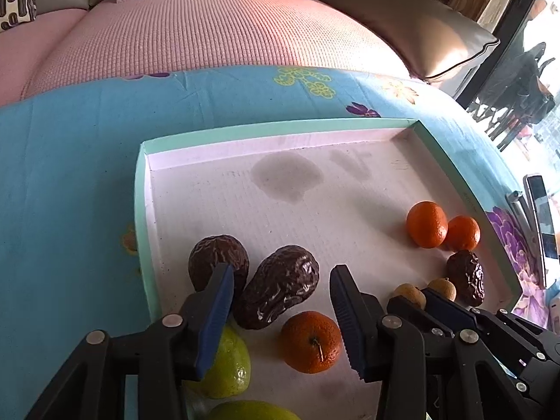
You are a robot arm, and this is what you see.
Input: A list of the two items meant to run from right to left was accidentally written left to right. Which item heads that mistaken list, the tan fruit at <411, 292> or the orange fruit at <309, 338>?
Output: the orange fruit
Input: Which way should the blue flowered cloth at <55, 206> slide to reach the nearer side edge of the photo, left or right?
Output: left
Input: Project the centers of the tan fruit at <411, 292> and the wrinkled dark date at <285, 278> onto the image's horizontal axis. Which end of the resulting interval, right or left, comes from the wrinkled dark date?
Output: left
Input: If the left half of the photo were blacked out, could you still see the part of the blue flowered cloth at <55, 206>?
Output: no
